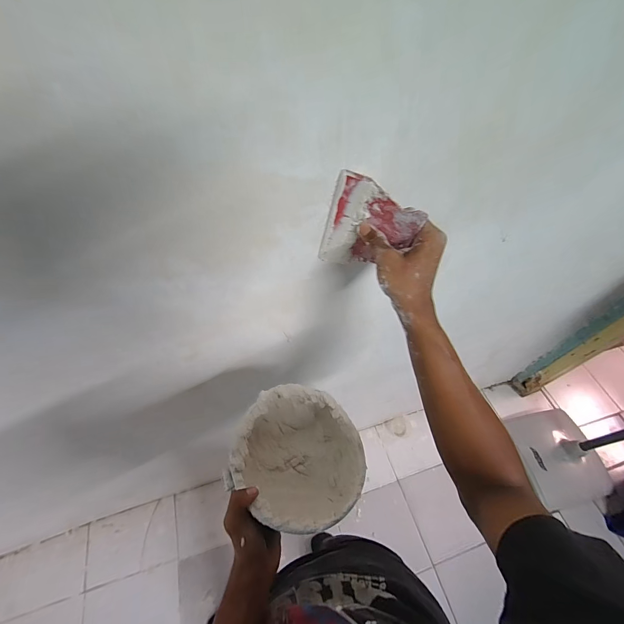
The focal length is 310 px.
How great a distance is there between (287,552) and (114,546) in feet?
1.99

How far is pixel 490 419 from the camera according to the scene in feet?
1.15

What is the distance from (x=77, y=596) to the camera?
0.99 metres

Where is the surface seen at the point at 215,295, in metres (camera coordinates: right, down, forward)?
(-0.130, -0.022, 0.415)

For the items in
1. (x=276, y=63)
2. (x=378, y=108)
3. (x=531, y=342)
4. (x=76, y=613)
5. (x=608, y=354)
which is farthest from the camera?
(x=608, y=354)

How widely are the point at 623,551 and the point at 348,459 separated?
145.3cm

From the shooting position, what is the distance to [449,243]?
128.0 cm

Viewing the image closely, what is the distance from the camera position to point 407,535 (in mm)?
1170

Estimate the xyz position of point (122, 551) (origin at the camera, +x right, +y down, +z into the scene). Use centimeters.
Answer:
(-66.7, 84.5, 109.3)

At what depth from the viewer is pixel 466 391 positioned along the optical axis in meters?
0.34

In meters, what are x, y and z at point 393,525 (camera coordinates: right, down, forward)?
(0.312, 0.818, 1.188)

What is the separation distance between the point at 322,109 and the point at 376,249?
14.4cm

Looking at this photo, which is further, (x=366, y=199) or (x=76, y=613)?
(x=76, y=613)

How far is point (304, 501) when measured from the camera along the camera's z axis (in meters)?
0.46

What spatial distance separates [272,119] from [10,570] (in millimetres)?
1549

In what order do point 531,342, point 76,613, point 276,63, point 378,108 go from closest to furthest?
1. point 276,63
2. point 378,108
3. point 76,613
4. point 531,342

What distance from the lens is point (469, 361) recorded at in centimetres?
147.8

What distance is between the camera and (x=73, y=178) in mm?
245

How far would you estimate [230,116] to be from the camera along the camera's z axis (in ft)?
0.82

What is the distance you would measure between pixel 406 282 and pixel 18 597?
4.956ft

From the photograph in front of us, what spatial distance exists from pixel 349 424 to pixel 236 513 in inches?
7.41

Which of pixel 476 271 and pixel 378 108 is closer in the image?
pixel 378 108
